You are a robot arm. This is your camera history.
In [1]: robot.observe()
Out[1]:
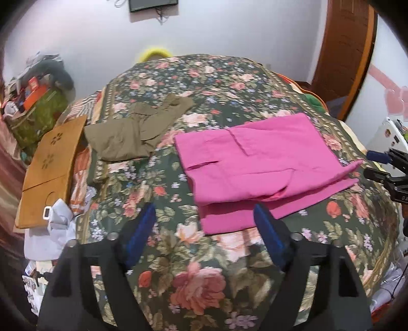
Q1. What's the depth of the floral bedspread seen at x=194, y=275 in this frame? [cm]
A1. 13.0 centimeters

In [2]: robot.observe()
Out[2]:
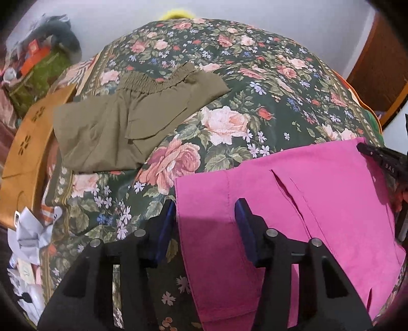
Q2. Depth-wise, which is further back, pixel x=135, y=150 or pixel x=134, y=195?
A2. pixel x=135, y=150

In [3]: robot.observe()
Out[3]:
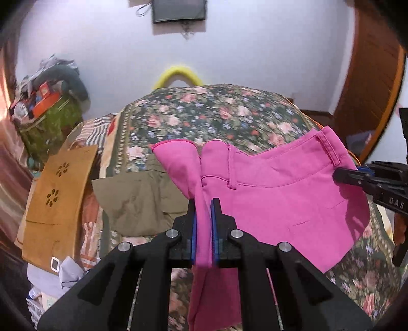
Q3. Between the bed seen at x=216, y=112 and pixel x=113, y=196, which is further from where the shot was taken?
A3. the bed seen at x=216, y=112

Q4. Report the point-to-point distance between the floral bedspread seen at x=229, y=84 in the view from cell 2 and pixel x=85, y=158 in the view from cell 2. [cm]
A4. 24.5 centimeters

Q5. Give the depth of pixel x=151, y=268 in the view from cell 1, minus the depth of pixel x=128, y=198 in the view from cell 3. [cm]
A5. -17.6 centimeters

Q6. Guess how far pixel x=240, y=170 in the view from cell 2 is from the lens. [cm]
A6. 12.8 centimeters

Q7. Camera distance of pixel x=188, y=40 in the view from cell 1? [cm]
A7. 109.5 centimeters

